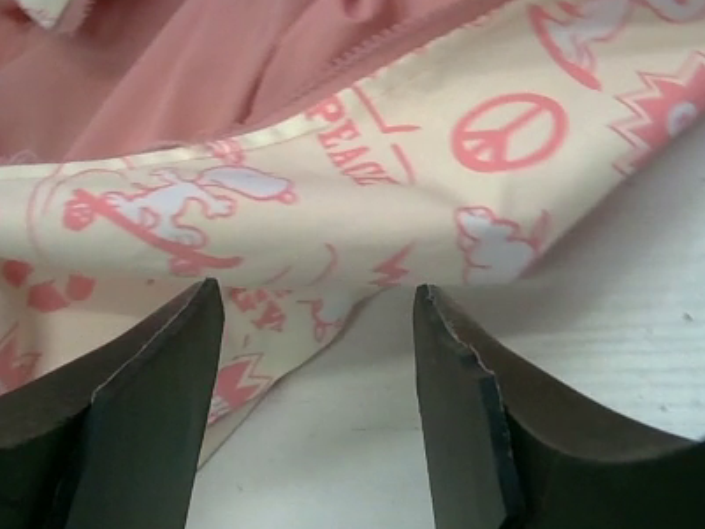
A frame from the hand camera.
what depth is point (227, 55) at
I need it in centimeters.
26.0 cm.
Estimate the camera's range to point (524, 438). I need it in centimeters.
7.2 cm.
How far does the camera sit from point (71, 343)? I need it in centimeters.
20.6 cm.
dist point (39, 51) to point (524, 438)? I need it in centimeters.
37.0 cm.
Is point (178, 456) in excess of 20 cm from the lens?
No.
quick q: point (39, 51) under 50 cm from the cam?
Yes.
